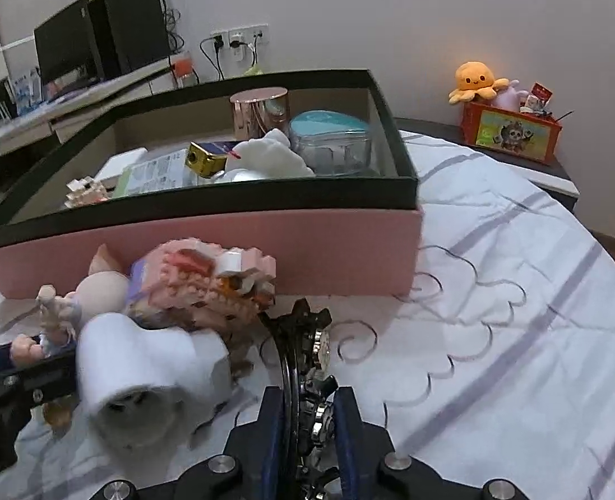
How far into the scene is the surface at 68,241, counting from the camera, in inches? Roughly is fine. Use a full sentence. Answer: From the viewpoint of this photo, the surface at 68,241 is 6 inches away.
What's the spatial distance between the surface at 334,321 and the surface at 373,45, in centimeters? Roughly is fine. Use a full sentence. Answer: A straight line from the surface at 334,321 to the surface at 373,45 would be 125 centimeters long.
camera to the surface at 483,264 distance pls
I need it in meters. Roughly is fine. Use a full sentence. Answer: Relative to the camera, the surface at 483,264 sits at a depth of 0.16 meters.
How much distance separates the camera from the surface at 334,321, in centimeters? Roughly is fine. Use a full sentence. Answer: The surface at 334,321 sits 15 centimeters from the camera.
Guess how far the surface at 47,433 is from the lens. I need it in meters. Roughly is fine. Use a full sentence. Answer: The camera is separated from the surface at 47,433 by 0.11 meters.
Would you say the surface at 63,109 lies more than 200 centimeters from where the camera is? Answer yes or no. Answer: No
